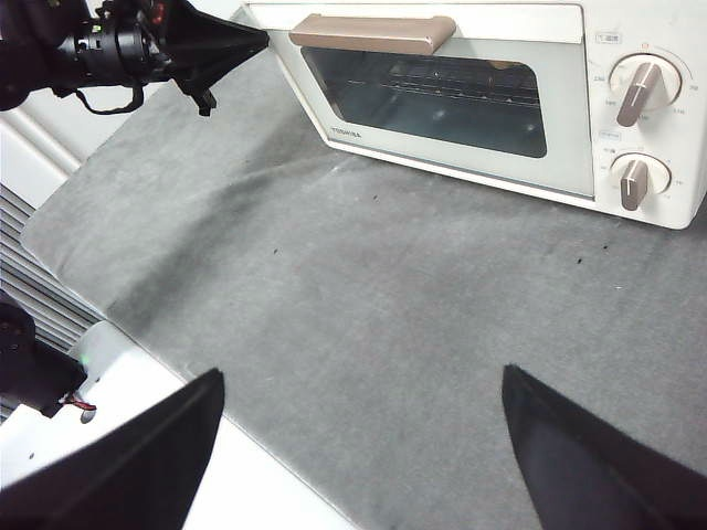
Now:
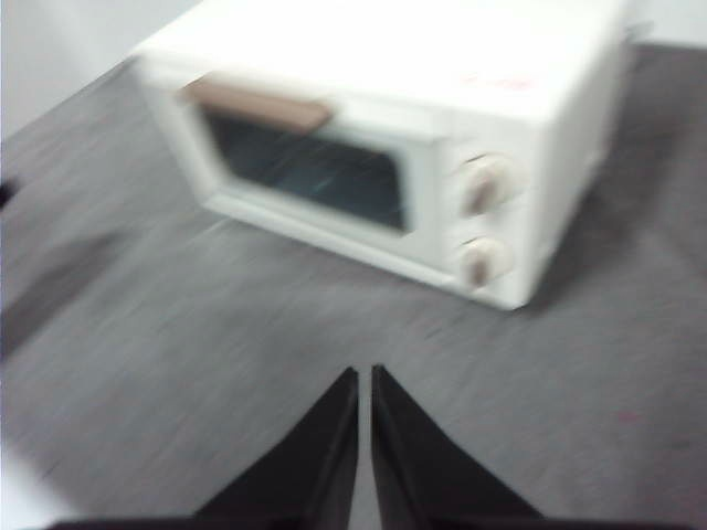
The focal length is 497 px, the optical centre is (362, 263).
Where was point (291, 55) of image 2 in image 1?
out of view
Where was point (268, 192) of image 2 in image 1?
[389, 125]
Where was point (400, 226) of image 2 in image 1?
[535, 147]
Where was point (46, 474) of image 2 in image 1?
hidden
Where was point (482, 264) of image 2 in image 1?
[636, 181]
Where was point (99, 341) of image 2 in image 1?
[248, 284]
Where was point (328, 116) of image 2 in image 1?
[452, 28]
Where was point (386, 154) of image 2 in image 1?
[518, 63]
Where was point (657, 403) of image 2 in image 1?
out of view
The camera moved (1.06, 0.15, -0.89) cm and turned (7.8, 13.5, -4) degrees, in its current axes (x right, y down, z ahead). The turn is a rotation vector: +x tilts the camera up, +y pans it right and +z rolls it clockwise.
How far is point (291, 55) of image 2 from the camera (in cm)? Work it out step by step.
In image 1: out of view, so can't triangulate
Estimated depth ≈ 36.4 cm
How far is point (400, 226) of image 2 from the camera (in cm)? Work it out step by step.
In image 1: (535, 147)
Lens distortion: small
Corrected for the turn = (535, 147) rotated by (-7.8, -13.5, 4) degrees = (414, 228)
Parallax in x = 414 − 400 = 14 px
Pixels from centre = 414 − 362 = 52 px
Depth = (focal length × move right − pixels from centre × move ahead) / parallax = (497 × 1.06 − 52 × (-0.89)) / 14 = (526.82 − (-46.28)) / 14 = 573.1 / 14 = 40.9 cm
